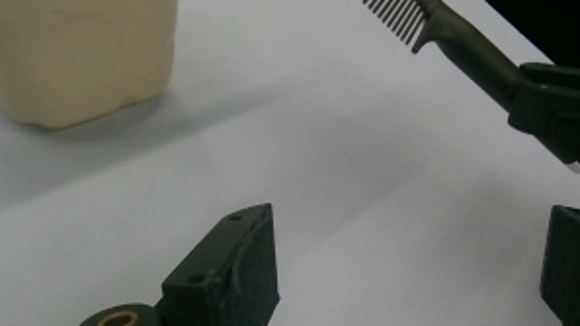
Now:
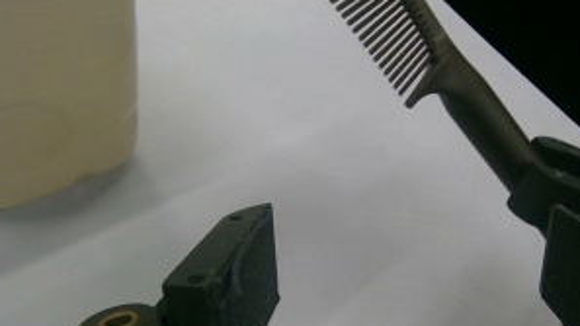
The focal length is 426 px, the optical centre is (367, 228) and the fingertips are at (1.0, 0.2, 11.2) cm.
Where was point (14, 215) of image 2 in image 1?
[69, 135]
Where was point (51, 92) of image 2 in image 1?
[111, 7]
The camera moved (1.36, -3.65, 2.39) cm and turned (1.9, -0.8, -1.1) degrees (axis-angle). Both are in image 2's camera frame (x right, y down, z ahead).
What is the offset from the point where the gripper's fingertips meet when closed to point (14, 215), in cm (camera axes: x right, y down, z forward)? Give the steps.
Match in image 1: (69, 135)
Lens distortion: small
With the camera's turn undone = (69, 135) rotated by (-1.9, 0.8, 1.1) degrees = (81, 145)
Shift in y = 145 - 215 = -70 px
Pixels from centre = 145 - 228 = -83 px
Depth = (focal length * move down - pixels from centre * move ahead) / shift = (426 * (-3.65) - (-83) * 2.39) / (-70) = (-1554.9 - (-198.37)) / (-70) = -1356.53 / (-70) = 19.4 cm
Right of the camera: about -16.3 cm
Down from the camera: about -0.6 cm
Offset = (right, down, depth) - fingertips = (-16.3, -0.6, 19.4) - (1.0, 0.2, 11.2) = (-17.3, -0.8, 8.2) cm
Between the fingers? no
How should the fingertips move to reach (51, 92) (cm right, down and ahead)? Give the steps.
Match in image 1: (111, 7)
Lens distortion: small
With the camera's turn undone = (111, 7) rotated by (-1.9, 0.8, 1.1) degrees = (127, 22)
Shift in x = 127 - 51 = 76 px
Pixels from centre = 127 - 367 = -240 px
Depth = (focal length * move right - pixels from centre * move ahead) / shift = (426 * 1.36 - (-240) * 2.39) / 76 = (579.36 - (-573.6)) / 76 = 1152.96 / 76 = 15.2 cm
Right of the camera = (x - centre x) * depth / focal length = (51 - 367) * 15.2 / 426 = -11.3 cm
Down from the camera = (y - centre y) * depth / focal length = (92 - 228) * 15.2 / 426 = -4.9 cm
Offset = (right, down, depth) - fingertips = (-11.3, -4.9, 15.2) - (1.0, 0.2, 11.2) = (-12.3, -5.1, 4.0) cm
Between the fingers? no
